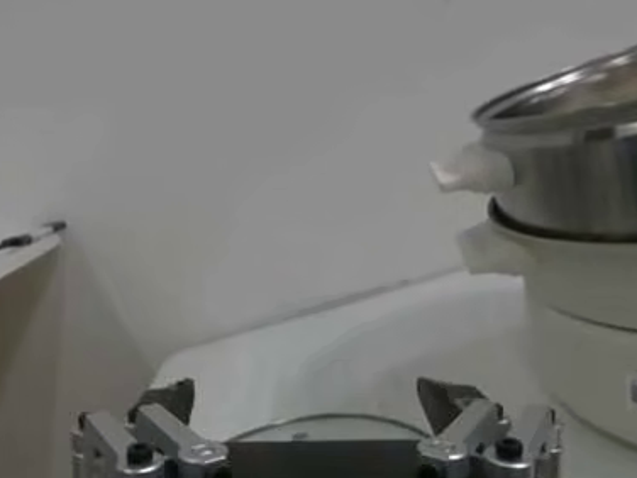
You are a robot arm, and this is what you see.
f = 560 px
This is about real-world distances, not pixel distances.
**How distant is the point at (x=241, y=92) from the point at (x=336, y=144)? Round it.**
0.13 m

**Are the camera and the point at (x=336, y=144) more than 0.91 m apart? (Y/N)**
N

**Who's closer to the camera, the point at (x=56, y=404) or the point at (x=348, y=356)?**
the point at (x=348, y=356)

**From this vantage point, how far off is the point at (x=241, y=92)? Round it.**
0.68 m

